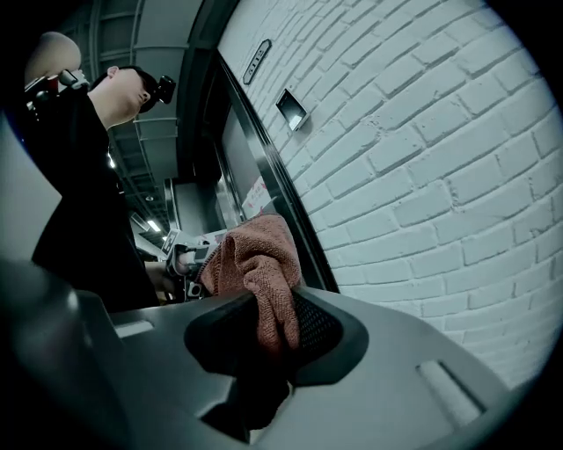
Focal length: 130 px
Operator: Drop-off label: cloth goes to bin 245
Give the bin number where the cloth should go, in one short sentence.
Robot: The cloth should go to bin 245.
Operator: farther from camera: point column 235, row 214 or the spot at column 291, row 109?
Robot: point column 235, row 214
Operator: What's the depth to the reddish-brown cloth at column 259, row 269? Answer in mm.
Robot: 100
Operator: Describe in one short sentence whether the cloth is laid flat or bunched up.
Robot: The cloth is bunched up and hanging down.
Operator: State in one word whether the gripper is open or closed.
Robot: Closed
Operator: If I'm looking through this camera, how far away is point column 304, row 124? Answer in mm.
Robot: 349
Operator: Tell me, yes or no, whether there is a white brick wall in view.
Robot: Yes, on the right.
Operator: What distance separates point column 204, row 196 from the camera? Answer in mm.
Robot: 2082
